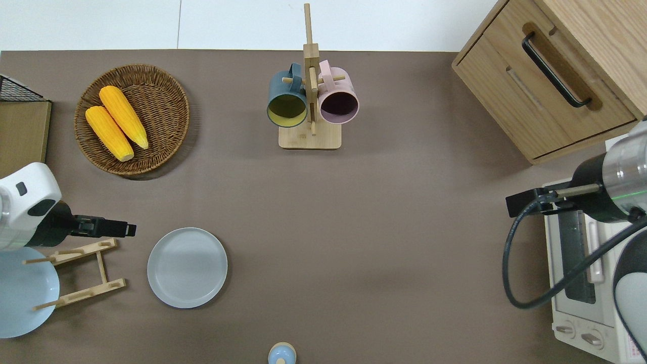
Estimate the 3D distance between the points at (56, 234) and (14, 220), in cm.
7.5
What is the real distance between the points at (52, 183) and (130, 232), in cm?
17.6
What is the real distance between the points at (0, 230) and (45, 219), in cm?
5.8
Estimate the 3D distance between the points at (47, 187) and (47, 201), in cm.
2.0
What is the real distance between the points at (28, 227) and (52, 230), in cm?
4.2
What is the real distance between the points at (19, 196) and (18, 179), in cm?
2.7
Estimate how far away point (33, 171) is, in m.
0.471
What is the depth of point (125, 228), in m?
0.588
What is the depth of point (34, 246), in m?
0.508
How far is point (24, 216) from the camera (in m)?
0.456
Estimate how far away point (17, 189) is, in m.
0.461
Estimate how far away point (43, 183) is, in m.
0.464
